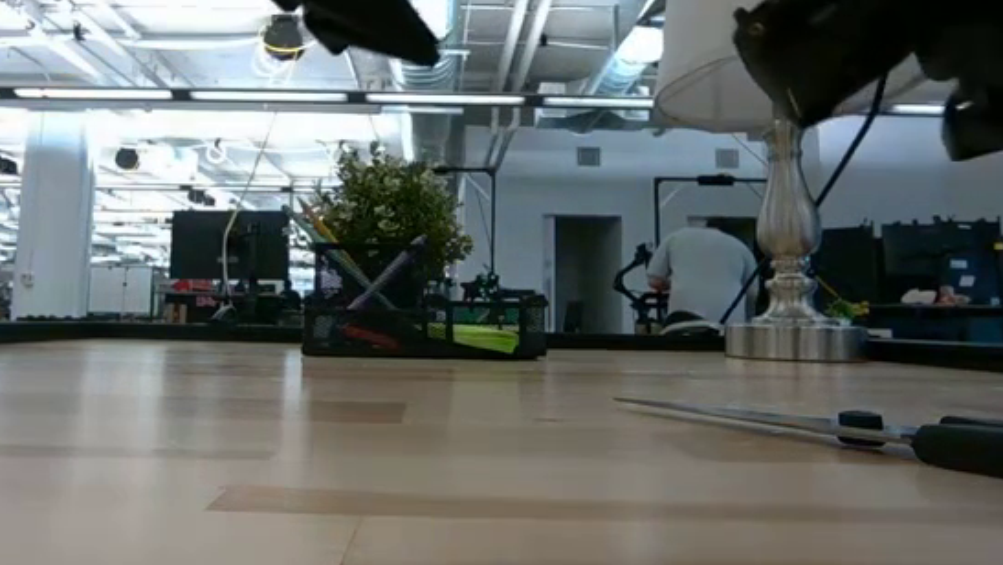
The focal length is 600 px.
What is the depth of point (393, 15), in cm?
30.2
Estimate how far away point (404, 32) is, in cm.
30.4
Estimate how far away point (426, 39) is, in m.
0.306
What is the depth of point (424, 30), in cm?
30.5
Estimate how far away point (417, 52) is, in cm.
33.7
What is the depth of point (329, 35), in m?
0.359
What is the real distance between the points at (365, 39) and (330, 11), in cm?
4.1
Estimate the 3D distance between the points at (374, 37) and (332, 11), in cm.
4.4
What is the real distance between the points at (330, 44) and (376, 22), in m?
0.105
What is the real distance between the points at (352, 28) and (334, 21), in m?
0.012
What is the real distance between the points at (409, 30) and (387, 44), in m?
0.039
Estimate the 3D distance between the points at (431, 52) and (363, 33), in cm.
4.2
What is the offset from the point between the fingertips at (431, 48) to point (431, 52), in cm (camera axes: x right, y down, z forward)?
0.0, -0.3, 1.3
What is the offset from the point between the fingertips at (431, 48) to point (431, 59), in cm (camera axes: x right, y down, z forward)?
0.0, 0.1, 1.4
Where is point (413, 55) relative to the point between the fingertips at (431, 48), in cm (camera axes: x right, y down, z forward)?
-1.0, -0.1, 1.4
